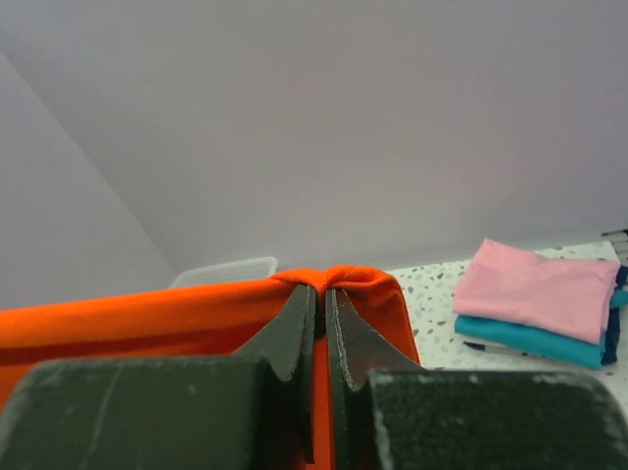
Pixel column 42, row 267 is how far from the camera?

90.1 cm

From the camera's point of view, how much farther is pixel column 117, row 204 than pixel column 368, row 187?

21.9 cm

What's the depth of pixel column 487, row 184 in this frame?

81.6 cm

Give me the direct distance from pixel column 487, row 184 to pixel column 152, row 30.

72.0 cm

